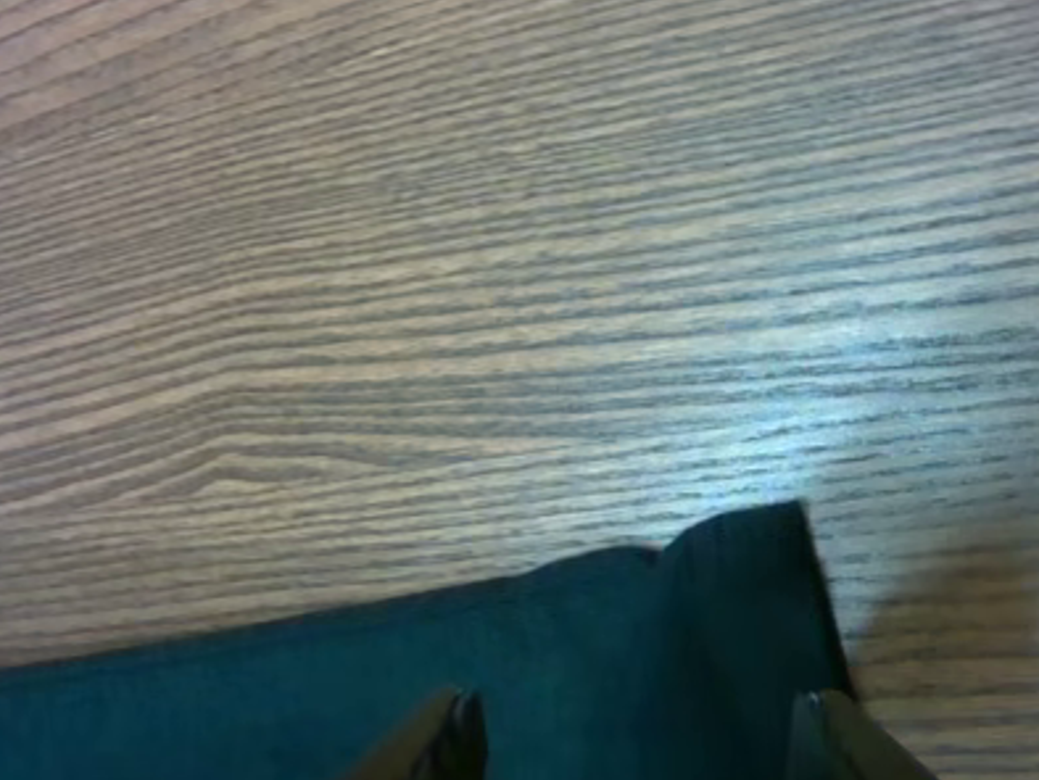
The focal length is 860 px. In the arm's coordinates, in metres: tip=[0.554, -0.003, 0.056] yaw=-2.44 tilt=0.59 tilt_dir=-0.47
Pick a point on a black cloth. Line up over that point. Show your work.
Black cloth: pixel (93, 776)
Going straight down, the gripper lands at: (714, 656)
Gap right in the picture ≈ -0.137 m
Gap up in the picture ≈ -0.034 m
Picture right, in the arm's axes = (cos(yaw), sin(yaw)) = (cos(-2.44), sin(-2.44)) = (-0.764, -0.645)
Picture up, in the arm's axes = (-sin(yaw), cos(yaw)) = (0.645, -0.764)
Move = gap right × picture right + gap up × picture up = -0.137 × (-0.764, -0.645) + (-0.034) × (0.645, -0.764) = (0.083, 0.114) m
Target = tip + move = (0.554, -0.003) + (0.083, 0.114) = (0.637, 0.111) m
Length of the move = √(0.083² + 0.114²) = 0.141 m
Lined up to begin with (within 0.02 m)? 0.141 ≥ 0.02, so no
